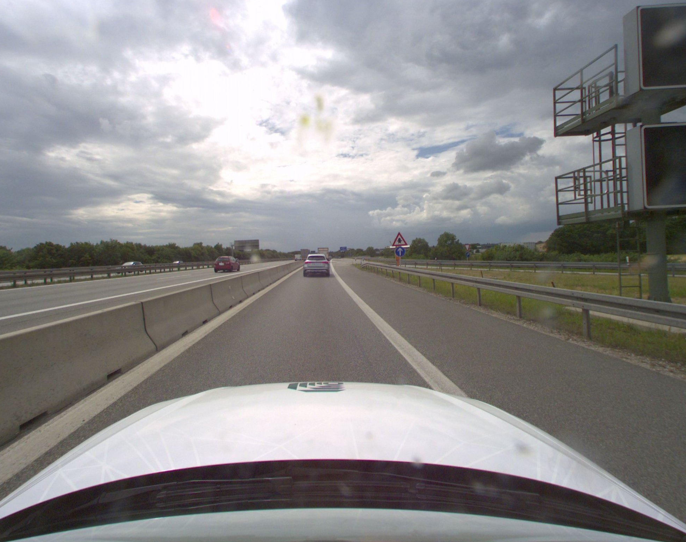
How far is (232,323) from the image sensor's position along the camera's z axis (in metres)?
7.48

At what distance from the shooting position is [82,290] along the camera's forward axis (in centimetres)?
1510

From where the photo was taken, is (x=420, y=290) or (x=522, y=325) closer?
(x=522, y=325)

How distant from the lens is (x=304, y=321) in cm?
786

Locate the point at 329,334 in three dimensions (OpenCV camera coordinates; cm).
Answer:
(-29, 115, 633)

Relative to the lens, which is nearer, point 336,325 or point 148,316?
point 148,316

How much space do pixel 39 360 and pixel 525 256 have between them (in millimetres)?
46499

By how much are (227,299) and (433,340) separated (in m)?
6.33

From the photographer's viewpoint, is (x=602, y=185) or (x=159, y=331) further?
(x=602, y=185)

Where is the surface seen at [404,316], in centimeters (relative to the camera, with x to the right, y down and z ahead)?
(142, 108, 842)

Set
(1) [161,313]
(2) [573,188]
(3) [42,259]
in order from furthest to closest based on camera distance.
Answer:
(3) [42,259], (2) [573,188], (1) [161,313]

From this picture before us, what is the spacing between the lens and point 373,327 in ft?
23.5

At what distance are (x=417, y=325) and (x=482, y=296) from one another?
5.56 metres

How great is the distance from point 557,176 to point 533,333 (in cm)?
460

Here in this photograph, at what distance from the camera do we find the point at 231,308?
382 inches

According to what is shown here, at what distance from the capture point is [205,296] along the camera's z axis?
8.29 meters

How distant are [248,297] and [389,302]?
202 inches

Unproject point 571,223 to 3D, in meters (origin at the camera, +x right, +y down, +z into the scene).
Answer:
(5.74, -1.21, 9.23)

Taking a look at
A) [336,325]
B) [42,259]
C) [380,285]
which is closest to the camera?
[336,325]

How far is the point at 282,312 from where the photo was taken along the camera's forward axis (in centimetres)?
899

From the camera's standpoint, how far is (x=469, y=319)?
8.06m

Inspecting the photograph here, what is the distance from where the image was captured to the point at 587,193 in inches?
341

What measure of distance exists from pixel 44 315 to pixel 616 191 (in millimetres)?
14068
